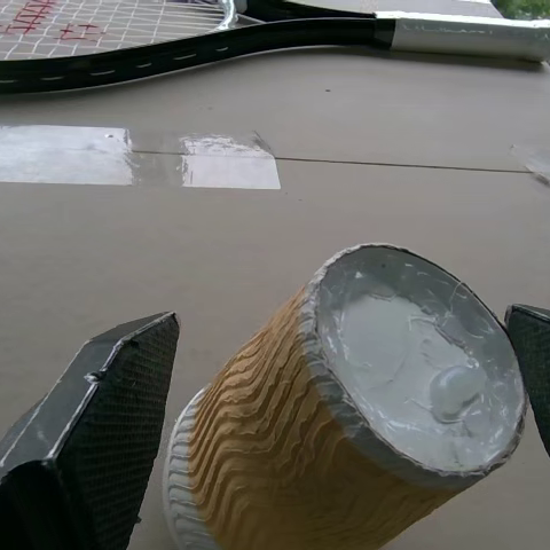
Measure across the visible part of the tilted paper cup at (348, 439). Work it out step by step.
Physical size ≈ 4.9 cm
Endpoints: (248, 343), (426, 515)
Size in the image = sqrt((426 - 248)^2 + (515 - 343)^2) = 248 px
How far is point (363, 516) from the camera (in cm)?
8.5
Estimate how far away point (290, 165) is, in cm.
26.9
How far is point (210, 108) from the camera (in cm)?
30.0
